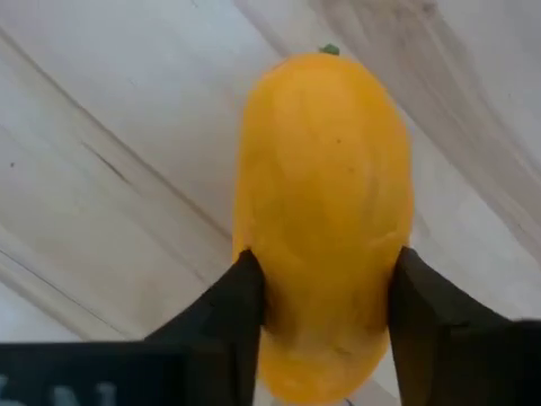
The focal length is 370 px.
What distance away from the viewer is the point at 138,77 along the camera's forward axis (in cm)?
12.2

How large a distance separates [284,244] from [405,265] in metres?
0.030

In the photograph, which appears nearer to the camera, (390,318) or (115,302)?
(390,318)

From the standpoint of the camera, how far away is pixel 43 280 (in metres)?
0.135

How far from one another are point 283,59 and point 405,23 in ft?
0.144

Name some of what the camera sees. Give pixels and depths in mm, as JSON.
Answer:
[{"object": "orange pepper", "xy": [322, 203], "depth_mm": 89}]

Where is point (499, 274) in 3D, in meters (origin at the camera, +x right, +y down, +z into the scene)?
(0.096, 0.030, 0.149)

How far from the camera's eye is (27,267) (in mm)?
134

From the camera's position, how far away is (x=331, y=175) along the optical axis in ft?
0.289

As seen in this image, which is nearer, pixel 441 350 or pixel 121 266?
pixel 441 350

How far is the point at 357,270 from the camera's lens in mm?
91

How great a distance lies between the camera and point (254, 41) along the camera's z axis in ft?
0.401

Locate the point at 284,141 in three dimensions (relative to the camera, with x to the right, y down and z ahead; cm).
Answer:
(0.4, -1.5, 9.0)

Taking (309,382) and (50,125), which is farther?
(50,125)

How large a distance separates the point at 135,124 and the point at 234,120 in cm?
3.4

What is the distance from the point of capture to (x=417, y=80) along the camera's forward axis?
0.424ft

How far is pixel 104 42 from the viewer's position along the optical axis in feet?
0.390
